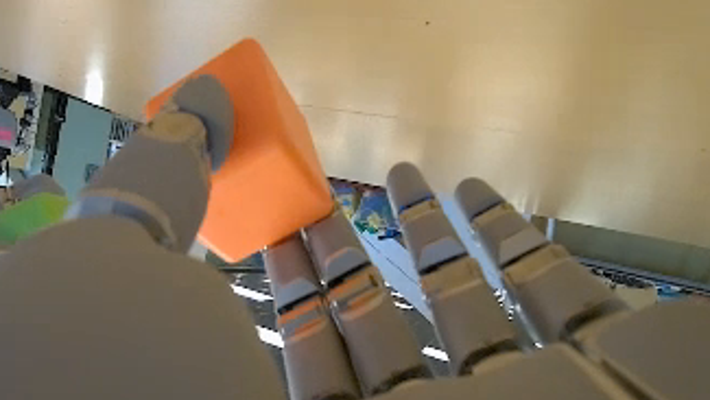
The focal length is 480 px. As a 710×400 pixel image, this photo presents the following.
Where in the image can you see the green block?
(27,210)

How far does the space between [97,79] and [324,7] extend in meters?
0.597

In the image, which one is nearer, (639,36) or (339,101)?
(639,36)

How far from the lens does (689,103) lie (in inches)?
17.09

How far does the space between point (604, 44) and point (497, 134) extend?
286 millimetres

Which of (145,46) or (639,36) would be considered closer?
(639,36)

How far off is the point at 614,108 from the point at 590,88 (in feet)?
0.164

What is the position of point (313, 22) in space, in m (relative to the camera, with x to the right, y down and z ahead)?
(-0.038, -0.133, 0.416)

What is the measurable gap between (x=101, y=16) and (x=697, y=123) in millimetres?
570

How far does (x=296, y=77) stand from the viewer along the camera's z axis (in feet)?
1.886

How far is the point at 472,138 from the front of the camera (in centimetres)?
69.8

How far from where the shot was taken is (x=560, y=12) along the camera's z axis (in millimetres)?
331

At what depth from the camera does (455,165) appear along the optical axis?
89.0cm

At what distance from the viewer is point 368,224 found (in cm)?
512.1

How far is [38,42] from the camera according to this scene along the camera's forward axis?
2.143ft

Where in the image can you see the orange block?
[243,147]

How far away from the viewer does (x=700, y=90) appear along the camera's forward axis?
406 mm

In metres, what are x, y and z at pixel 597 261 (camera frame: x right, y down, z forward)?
(1.992, 0.500, 4.416)
